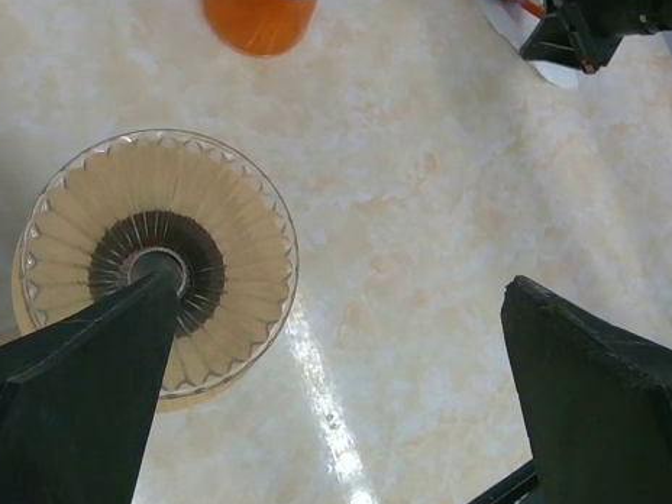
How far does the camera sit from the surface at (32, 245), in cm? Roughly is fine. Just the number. 24
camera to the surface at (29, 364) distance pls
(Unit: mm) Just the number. 88
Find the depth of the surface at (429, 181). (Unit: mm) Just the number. 509
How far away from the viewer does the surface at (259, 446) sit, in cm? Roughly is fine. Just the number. 41
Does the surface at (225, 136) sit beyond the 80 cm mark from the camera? no
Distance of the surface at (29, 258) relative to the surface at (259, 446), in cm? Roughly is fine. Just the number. 23
